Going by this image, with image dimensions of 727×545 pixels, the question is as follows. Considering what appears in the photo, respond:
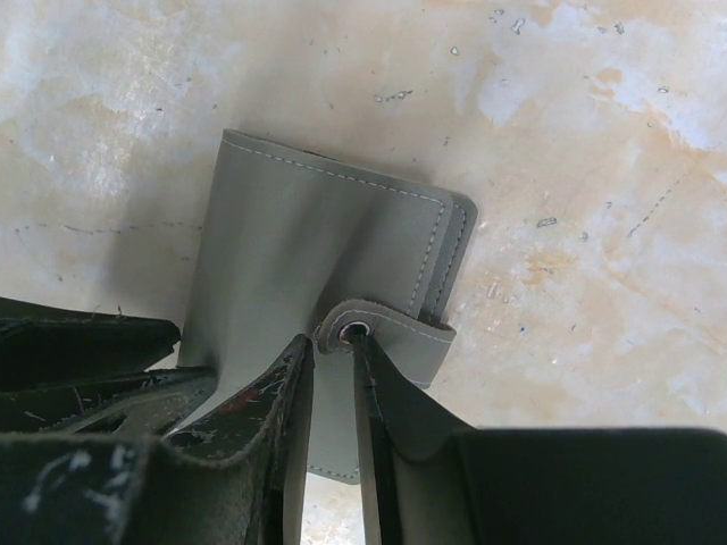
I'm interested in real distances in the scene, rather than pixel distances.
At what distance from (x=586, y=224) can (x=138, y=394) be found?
141 mm

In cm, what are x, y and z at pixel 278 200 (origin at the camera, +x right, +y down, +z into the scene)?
(-2.6, -2.2, 14.8)

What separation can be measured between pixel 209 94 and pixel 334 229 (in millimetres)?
59

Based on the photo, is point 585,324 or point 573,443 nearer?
point 573,443

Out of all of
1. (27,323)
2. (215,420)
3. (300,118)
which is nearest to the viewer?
(215,420)

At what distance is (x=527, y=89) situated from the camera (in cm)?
14.8

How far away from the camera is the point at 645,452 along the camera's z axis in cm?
3.4

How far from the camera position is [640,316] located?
16.4 cm

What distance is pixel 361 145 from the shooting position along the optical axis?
0.506ft

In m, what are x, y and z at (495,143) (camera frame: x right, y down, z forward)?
(0.040, -0.040, 0.152)

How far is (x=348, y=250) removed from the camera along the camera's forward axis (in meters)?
0.150

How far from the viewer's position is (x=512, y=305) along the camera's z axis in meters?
0.165

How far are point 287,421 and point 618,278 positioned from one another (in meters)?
0.119

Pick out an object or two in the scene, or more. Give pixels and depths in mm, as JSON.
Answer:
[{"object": "card holder", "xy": [298, 239], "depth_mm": 150}]

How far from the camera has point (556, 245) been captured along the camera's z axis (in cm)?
15.9

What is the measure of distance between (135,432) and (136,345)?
0.033m

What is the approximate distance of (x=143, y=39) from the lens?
14.9 centimetres
